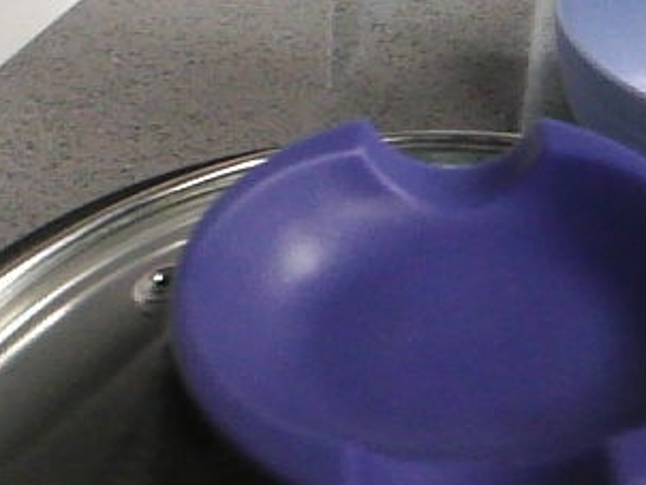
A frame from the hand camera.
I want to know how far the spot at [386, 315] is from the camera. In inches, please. Somewhere near 4.2 inches.
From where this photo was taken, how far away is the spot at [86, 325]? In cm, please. 17.7 centimetres from the camera.
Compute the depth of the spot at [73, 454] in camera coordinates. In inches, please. The camera is 3.5 inches from the spot at [73, 454].
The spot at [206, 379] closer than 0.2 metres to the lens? Yes.
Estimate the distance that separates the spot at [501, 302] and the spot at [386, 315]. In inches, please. Approximately 0.5 inches.
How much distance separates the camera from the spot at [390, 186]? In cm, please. The depth is 11.4 centimetres.
